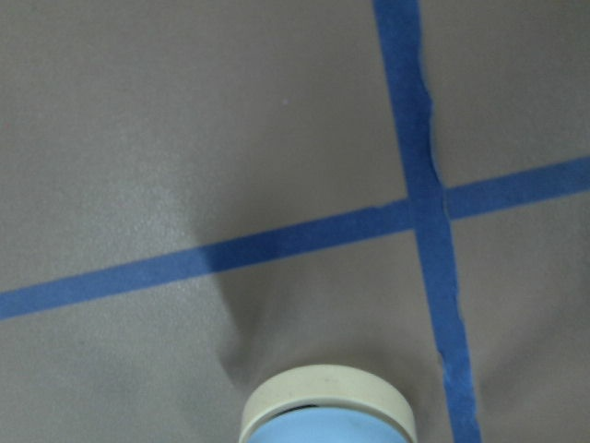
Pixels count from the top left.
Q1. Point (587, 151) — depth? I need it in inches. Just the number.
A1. 4.8

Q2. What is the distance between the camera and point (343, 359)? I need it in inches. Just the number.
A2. 6.3

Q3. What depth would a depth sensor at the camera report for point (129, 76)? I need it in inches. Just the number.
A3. 4.7

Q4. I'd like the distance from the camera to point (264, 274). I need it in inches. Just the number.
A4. 5.7

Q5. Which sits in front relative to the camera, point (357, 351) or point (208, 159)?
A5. point (208, 159)

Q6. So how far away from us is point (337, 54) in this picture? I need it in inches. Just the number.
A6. 4.5

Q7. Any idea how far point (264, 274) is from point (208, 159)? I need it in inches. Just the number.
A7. 1.7

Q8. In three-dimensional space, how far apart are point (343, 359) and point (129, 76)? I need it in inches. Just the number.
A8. 4.7

